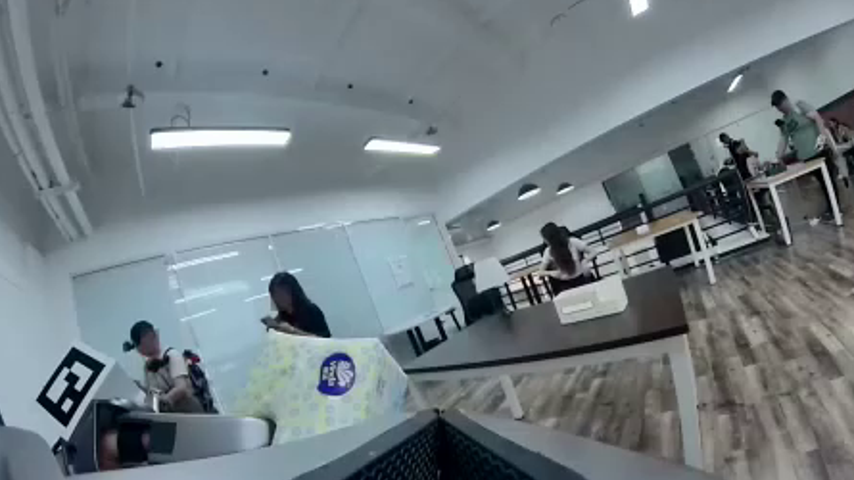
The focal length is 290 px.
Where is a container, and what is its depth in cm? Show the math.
Pixel: (592, 300)
Endpoints: (557, 311), (624, 292)
Span in pixels = sqrt((624 - 557)**2 + (311 - 292)**2) = 70 px
Real span ~ 24.4 cm
Distance = focal length * real span / span in pixels = 290 * 24.4 / 70 = 101.1 cm
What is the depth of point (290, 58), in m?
2.318
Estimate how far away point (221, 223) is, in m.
2.784
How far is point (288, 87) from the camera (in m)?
2.614
